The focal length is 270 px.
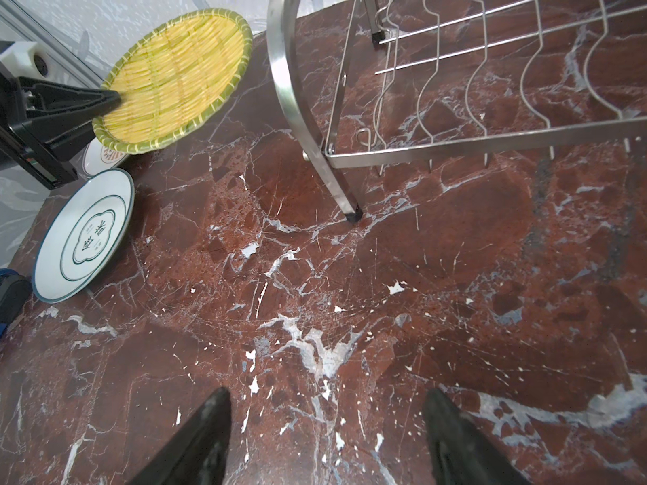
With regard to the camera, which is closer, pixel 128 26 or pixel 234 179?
pixel 234 179

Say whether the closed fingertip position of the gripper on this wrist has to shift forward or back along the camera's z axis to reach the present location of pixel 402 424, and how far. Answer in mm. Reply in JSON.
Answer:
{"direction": "forward", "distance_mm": 88}

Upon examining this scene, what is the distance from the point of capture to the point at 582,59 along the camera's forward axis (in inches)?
9.01

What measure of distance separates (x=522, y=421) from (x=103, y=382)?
0.391 metres

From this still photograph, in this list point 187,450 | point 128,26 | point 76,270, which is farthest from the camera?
point 128,26

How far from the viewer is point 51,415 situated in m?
0.313

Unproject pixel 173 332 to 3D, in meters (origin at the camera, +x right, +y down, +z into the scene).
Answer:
(-0.160, 0.090, 0.290)

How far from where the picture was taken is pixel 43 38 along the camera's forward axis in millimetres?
582

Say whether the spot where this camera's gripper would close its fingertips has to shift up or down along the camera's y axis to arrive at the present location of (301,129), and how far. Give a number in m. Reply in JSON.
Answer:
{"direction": "up", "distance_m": 0.117}

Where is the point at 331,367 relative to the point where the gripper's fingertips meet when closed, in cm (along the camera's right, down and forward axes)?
(0.7, 4.1, 12.0)

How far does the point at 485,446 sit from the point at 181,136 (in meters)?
0.277

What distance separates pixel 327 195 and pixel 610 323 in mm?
224

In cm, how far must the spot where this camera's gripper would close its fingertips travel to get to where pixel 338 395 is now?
12.4

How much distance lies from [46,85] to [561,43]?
477 millimetres

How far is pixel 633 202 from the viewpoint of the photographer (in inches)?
7.07

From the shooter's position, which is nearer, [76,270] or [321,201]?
[321,201]

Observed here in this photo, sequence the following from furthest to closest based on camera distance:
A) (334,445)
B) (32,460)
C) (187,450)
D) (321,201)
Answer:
(32,460) → (321,201) → (334,445) → (187,450)

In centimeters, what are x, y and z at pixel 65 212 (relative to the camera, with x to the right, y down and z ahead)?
(-42.8, -4.7, 45.4)

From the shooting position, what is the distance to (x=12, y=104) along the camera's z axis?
9.43 inches

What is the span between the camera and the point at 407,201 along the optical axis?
242mm

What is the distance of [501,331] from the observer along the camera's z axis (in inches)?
7.12

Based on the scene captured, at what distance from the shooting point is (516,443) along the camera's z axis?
0.517 feet

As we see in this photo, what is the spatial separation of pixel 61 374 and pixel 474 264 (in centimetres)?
47.5

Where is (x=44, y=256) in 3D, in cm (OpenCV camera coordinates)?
(-43.5, 2.1, 42.6)

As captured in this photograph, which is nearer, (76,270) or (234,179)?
(234,179)

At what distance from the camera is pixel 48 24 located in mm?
568

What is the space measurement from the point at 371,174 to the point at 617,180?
6.94 inches
